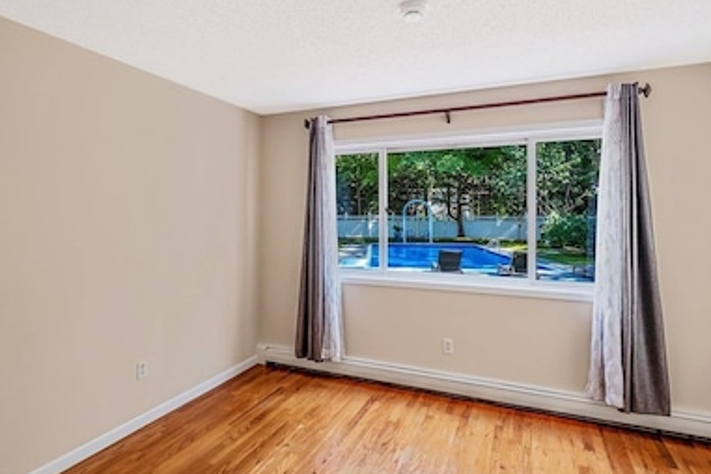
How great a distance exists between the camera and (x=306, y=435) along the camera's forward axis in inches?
114

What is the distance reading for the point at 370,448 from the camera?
2.77 meters

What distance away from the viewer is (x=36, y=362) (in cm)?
222

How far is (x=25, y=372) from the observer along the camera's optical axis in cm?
217

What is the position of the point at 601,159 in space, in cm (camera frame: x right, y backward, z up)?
(158, -306, 52)

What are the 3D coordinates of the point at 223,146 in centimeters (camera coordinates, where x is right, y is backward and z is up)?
(-111, -358, 75)

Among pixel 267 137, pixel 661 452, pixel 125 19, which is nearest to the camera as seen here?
pixel 125 19

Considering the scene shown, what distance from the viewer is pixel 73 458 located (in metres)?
2.43

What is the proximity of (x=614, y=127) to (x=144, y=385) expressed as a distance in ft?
11.4

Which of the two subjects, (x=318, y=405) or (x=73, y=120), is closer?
(x=73, y=120)

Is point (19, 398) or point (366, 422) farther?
point (366, 422)

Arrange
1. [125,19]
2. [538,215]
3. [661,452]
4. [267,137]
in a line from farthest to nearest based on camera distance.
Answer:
[267,137] → [538,215] → [661,452] → [125,19]

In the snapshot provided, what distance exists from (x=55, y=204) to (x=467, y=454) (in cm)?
269

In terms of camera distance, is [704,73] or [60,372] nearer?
[60,372]

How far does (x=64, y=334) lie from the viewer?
2.36m

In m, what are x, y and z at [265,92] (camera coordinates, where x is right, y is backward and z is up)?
(-0.70, -3.32, 1.11)

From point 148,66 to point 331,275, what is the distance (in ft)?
6.89

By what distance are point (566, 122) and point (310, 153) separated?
1952 millimetres

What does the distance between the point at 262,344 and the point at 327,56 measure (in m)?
2.68

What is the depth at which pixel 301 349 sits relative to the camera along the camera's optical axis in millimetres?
3880

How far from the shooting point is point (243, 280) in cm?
393

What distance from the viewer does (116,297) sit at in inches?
105

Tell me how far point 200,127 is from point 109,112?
833 mm
